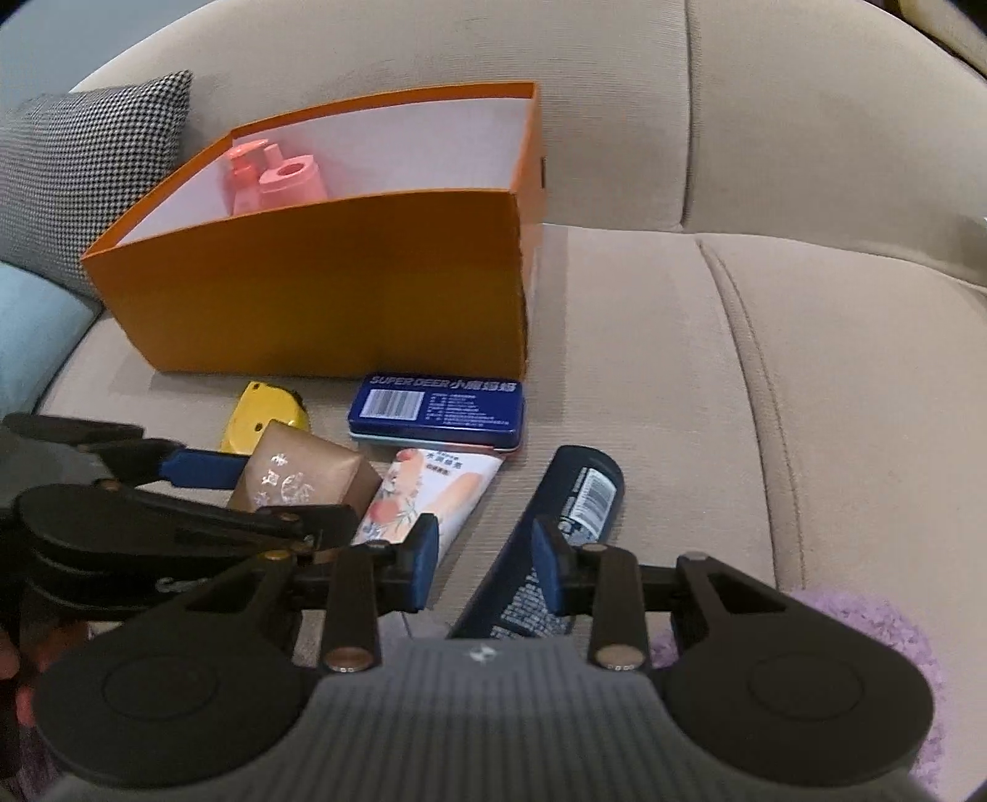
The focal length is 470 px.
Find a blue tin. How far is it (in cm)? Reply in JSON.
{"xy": [438, 414], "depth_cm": 21.8}
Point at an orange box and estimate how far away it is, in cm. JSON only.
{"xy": [346, 272], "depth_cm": 20.3}
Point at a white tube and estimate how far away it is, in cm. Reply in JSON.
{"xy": [426, 494], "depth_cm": 19.5}
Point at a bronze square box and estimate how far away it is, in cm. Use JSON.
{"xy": [297, 472], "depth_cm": 18.8}
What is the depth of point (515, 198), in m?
0.169
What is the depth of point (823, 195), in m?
0.318
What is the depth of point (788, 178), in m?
0.319
